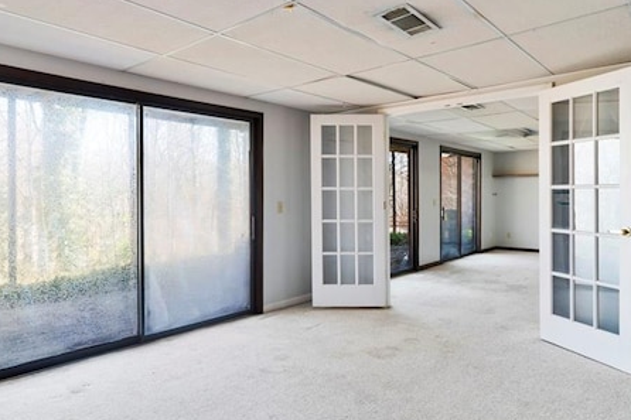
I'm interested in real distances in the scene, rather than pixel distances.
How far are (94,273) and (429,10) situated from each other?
3.03 metres

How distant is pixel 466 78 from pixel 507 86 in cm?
50

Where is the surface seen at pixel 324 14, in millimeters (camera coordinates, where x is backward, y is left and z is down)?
(-2406, -49, -1062)

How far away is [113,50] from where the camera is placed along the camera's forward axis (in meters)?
2.98

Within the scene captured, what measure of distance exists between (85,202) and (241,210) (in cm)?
157

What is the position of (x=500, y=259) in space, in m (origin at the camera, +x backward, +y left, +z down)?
(-8.64, -3.48, 0.92)

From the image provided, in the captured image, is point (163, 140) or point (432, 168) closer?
point (163, 140)

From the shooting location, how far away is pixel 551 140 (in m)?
3.76

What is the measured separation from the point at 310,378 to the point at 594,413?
1.69m

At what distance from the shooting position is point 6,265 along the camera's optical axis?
10.0 feet

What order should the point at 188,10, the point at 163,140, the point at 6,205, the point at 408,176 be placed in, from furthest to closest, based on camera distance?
1. the point at 408,176
2. the point at 163,140
3. the point at 6,205
4. the point at 188,10

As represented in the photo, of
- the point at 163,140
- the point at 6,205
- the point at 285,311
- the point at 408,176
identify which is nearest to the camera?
the point at 6,205

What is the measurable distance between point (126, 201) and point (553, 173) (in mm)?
3541

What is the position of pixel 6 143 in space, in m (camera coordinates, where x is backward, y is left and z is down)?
(-3.01, 2.12, -0.46)

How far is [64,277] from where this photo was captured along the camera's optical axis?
334 cm

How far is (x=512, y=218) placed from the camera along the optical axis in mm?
10161

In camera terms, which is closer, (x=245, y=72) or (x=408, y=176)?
(x=245, y=72)

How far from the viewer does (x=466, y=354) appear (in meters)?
3.61

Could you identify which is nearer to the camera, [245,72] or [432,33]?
[432,33]

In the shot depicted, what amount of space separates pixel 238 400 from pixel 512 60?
299cm

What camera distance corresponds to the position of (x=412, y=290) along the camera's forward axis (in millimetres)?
5945

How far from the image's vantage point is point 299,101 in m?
4.69

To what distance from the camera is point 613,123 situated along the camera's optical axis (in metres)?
3.33
